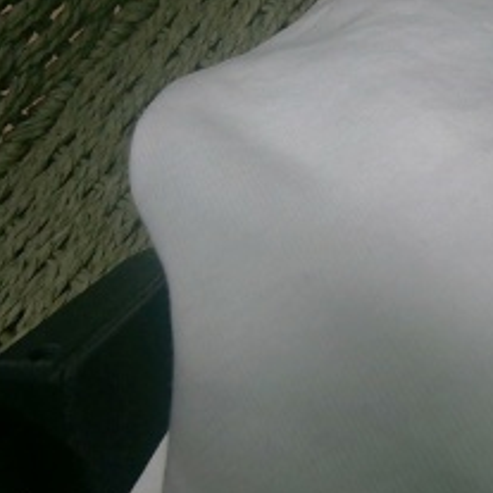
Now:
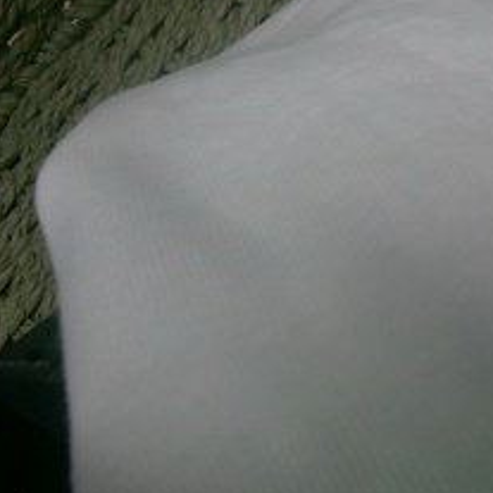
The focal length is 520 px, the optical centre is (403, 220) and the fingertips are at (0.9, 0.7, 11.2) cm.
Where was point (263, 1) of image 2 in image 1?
[283, 10]
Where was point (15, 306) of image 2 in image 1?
[73, 256]
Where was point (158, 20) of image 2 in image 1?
[194, 24]
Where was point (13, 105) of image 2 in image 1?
[70, 92]
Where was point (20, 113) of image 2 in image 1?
[76, 99]
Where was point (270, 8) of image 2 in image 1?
[289, 16]
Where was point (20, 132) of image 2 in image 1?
[75, 114]
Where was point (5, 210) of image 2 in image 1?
[64, 179]
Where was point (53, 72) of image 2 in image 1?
[104, 65]
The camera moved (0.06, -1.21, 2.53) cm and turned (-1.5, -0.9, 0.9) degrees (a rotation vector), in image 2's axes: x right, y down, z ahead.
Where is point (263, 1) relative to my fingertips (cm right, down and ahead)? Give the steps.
Same point in image 1: (283, 10)
Lens distortion: small
Corrected for the turn = (283, 10) rotated by (1.5, 0.9, -0.9) degrees = (287, -3)
Disparity in x = 287 - 263 = 24 px
Pixels from centre = 287 - 403 = -116 px
Depth = (focal length * move right - pixels from centre * move ahead) / disparity = (520 * 0.06 - (-116) * 2.53) / 24 = (31.2 - (-293.48)) / 24 = 324.68 / 24 = 13.5 cm
Right of the camera = (x - centre x) * depth / focal length = (263 - 403) * 13.5 / 520 = -3.6 cm
Down from the camera = (y - centre y) * depth / focal length = (1 - 220) * 13.5 / 520 = -5.7 cm
Offset = (right, down, depth) - fingertips = (-3.6, -5.7, 13.5) - (0.9, 0.7, 11.2) = (-4.5, -6.4, 2.3) cm
Would the fingertips close on that exact spot? no
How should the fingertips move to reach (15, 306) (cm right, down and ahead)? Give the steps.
Same point in image 1: (73, 256)
Lens distortion: small
Corrected for the turn = (73, 256) rotated by (1.5, 0.9, -0.9) degrees = (85, 247)
Disparity in x = 85 - 15 = 70 px
Pixels from centre = 85 - 403 = -318 px
Depth = (focal length * move right - pixels from centre * move ahead) / disparity = (520 * 0.06 - (-318) * 2.53) / 70 = (31.2 - (-804.54)) / 70 = 835.74 / 70 = 11.9 cm
Right of the camera = (x - centre x) * depth / focal length = (15 - 403) * 11.9 / 520 = -8.9 cm
Down from the camera = (y - centre y) * depth / focal length = (306 - 220) * 11.9 / 520 = 2.0 cm
Offset = (right, down, depth) - fingertips = (-8.9, 2.0, 11.9) - (0.9, 0.7, 11.2) = (-9.8, 1.3, 0.7) cm
Would the fingertips close on that exact spot? no
